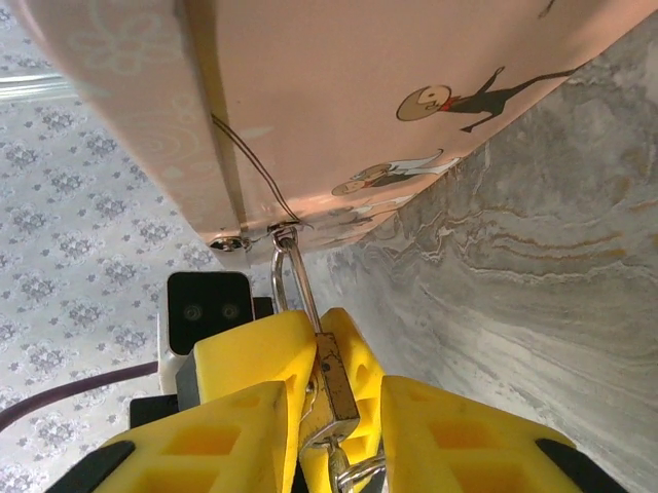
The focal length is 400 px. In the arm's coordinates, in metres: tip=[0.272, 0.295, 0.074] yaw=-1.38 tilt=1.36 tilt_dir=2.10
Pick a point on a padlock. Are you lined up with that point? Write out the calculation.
Padlock: pixel (336, 388)
Spot straight below the gripper: (551, 346)
Error right in the picture ≈ -0.007 m
Error up in the picture ≈ -0.012 m
Picture right, in the arm's axes = (cos(yaw), sin(yaw)) = (cos(-1.38), sin(-1.38)) = (0.190, -0.982)
Picture up, in the arm's axes = (-sin(yaw), cos(yaw)) = (0.982, 0.190)
Move = error right · picture right + error up · picture up = -0.007 · (0.190, -0.982) + (-0.012) · (0.982, 0.190) = (-0.013, 0.005) m
Target = tip + move = (0.272, 0.295) + (-0.013, 0.005) = (0.259, 0.300) m
Distance to move = √((-0.013)² + 0.005²) = 0.014 m
Lined up (within 0.02 m)? 0.014 < 0.02, so yes
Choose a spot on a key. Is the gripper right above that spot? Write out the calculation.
Key: pixel (348, 475)
Spot straight below the gripper: (551, 346)
Error right in the picture ≈ 0.005 m, after correcting for the viewing angle (in raw pixels, the point is left of the landing spot)
Error up in the picture ≈ -0.045 m
Picture right, in the arm's axes = (cos(yaw), sin(yaw)) = (cos(-1.38), sin(-1.38)) = (0.190, -0.982)
Picture up, in the arm's axes = (-sin(yaw), cos(yaw)) = (0.982, 0.190)
Move = error right · picture right + error up · picture up = 0.005 · (0.190, -0.982) + (-0.045) · (0.982, 0.190) = (-0.043, -0.013) m
Target = tip + move = (0.272, 0.295) + (-0.043, -0.013) = (0.229, 0.282) m
Distance to move = √((-0.043)² + (-0.013)²) = 0.045 m
Lined up (within 0.02 m)? 0.045 ≥ 0.02, so no
